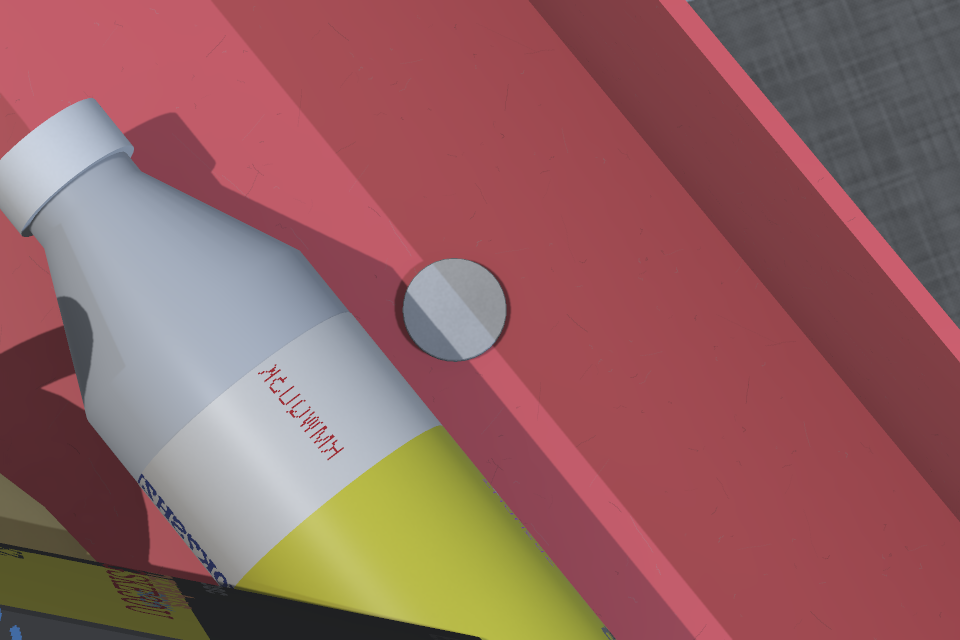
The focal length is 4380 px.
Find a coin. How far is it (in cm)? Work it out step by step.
Location: (454, 309)
Endpoints: (403, 310), (506, 310)
Apparent size = 506 − 403 = 103 px
Real size ≈ 2.2 cm
Distance from the camera = focal length × real size / apparent size = 4380 × 2.2 / 103 = 93.6 cm
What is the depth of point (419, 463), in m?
0.890
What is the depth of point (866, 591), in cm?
93.7
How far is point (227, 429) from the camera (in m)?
0.885
